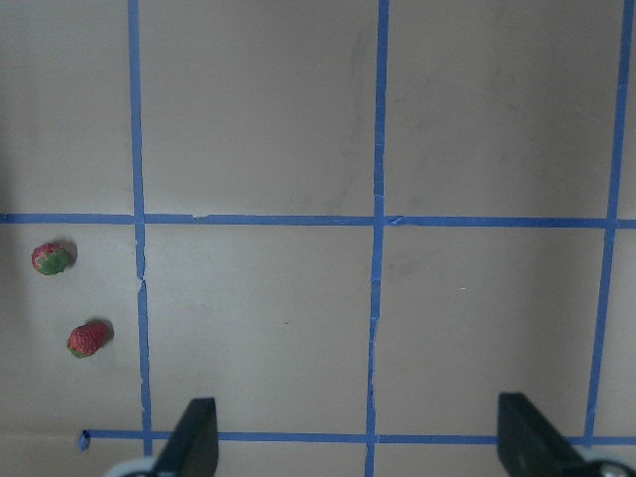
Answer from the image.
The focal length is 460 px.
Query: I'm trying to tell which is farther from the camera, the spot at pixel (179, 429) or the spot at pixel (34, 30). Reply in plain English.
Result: The spot at pixel (34, 30) is deeper.
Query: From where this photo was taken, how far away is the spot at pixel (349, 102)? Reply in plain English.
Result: Estimated at 45.7 cm.
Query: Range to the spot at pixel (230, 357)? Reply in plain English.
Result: Maybe 49.0 cm.
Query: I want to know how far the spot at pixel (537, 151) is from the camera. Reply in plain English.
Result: Roughly 46.1 cm from the viewpoint.
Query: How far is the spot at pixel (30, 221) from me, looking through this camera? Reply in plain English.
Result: Looks like 47.5 cm.
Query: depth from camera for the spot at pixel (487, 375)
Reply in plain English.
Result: I'd estimate 49.0 cm.
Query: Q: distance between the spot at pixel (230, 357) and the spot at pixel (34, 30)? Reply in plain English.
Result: My estimate is 38.2 cm.
